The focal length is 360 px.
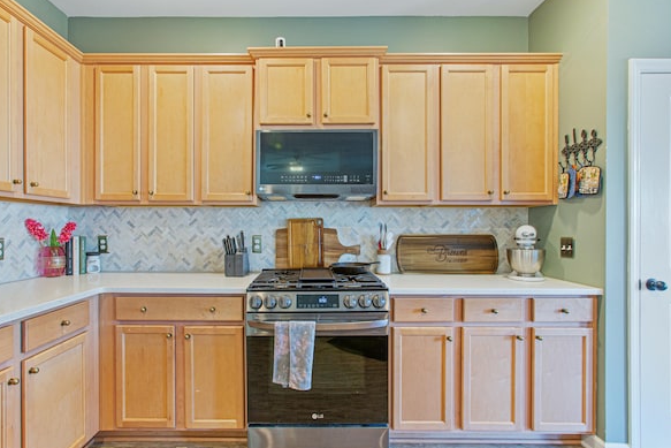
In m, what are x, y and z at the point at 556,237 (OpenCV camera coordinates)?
(1.49, 0.10, 2.45)

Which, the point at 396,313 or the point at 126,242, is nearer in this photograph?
the point at 396,313

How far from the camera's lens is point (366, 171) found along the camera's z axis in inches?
92.6

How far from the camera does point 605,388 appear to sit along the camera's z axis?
2.01m

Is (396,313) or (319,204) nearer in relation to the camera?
(396,313)

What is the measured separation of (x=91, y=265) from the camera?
2.56 metres

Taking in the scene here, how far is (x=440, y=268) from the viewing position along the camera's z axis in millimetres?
2751

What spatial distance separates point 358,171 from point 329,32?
1169 millimetres

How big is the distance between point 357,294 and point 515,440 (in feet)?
4.36

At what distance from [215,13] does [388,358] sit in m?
2.66

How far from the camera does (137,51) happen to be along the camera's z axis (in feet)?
8.92

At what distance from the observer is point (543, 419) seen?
2070mm

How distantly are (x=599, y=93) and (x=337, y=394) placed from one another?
89.1 inches

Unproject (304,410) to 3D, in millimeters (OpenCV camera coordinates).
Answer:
(-174, 1047, 2002)

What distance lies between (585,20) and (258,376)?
2.84 m

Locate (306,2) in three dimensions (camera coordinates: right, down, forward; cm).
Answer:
(-20, -154, 256)

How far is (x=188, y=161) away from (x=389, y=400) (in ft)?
6.46

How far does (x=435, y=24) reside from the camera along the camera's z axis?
109 inches

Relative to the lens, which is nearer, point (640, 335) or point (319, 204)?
point (640, 335)

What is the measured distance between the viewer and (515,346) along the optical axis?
2086 millimetres

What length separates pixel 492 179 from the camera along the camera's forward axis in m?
2.45
